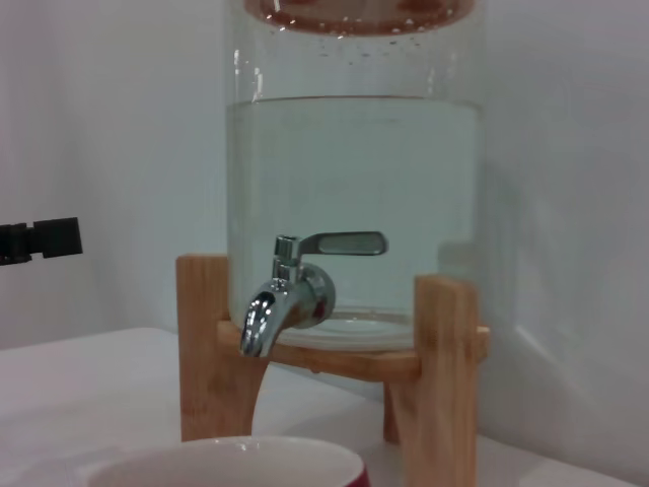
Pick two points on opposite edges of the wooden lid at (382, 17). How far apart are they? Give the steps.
Real span ~ 10.6 cm
Edges: (258, 17), (461, 17)
Span in the image = 461 - 258 = 203 px
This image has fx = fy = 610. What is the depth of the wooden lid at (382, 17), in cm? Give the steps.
Distance = focal length * real span / span in the image = 610 * 10.6 / 203 = 31.9 cm
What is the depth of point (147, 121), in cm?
74.8
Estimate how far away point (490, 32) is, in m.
0.439
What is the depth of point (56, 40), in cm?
88.3
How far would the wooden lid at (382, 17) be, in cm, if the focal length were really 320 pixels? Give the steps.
Distance = focal length * real span / span in the image = 320 * 10.6 / 203 = 16.7 cm
